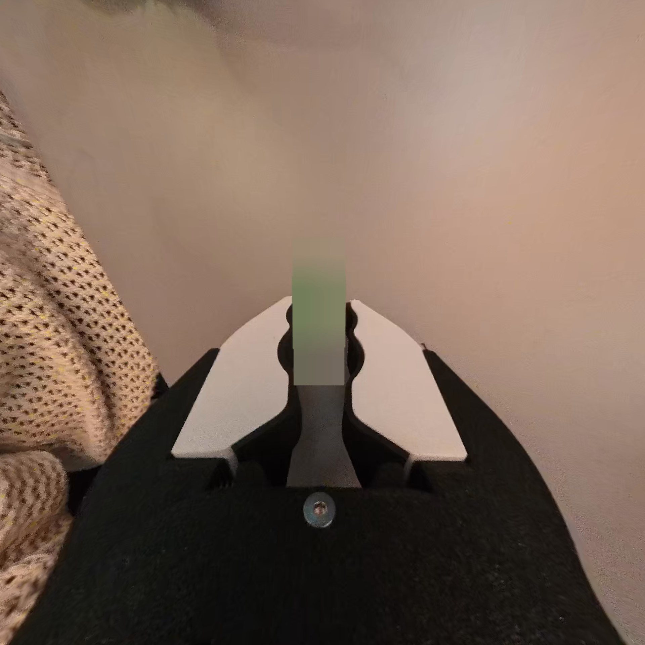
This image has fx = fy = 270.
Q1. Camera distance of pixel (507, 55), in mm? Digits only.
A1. 130

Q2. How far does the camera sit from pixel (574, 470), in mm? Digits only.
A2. 136

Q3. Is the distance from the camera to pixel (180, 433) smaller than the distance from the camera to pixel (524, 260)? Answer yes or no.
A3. yes

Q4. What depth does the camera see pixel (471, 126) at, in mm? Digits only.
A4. 136

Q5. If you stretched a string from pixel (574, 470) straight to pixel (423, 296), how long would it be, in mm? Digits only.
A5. 114

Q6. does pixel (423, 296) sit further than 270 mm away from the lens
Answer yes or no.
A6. no

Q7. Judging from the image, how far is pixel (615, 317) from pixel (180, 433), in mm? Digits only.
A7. 185

